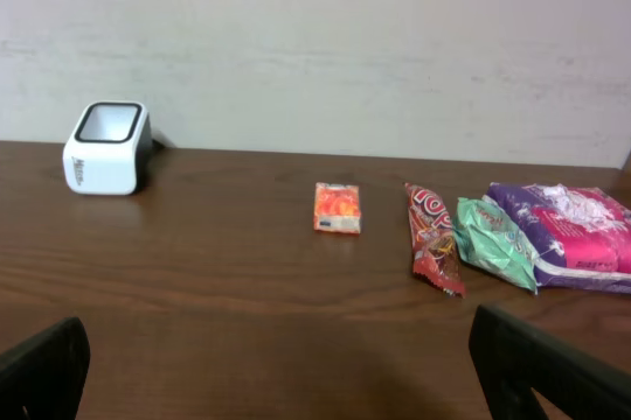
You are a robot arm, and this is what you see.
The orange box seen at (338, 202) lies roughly 35 centimeters from the fingertips.
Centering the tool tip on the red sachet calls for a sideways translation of 16 centimeters to the right.
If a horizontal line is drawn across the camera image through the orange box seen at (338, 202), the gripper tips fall below it.
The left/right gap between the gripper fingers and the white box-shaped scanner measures 20 centimeters to the left.
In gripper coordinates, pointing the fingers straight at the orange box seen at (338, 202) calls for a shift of 7 centimeters to the right and 10 centimeters down.
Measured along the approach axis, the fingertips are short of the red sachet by 26 centimeters.
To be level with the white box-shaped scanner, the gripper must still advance 37 centimeters.
